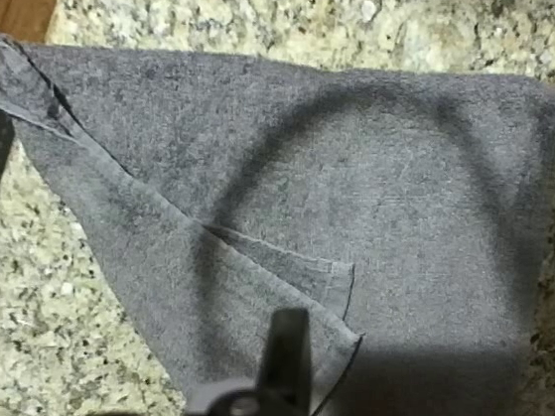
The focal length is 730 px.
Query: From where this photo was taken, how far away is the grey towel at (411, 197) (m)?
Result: It's about 0.514 metres away.
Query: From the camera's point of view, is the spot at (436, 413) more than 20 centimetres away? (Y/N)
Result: Y
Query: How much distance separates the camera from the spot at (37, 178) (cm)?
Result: The camera is 54.0 centimetres from the spot at (37, 178).
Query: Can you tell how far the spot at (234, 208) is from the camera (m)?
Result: Estimated at 0.527 metres.
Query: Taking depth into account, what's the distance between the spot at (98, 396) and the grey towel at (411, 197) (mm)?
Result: Best guess: 293 millimetres.
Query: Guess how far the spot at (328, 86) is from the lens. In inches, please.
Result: Roughly 19.6 inches.
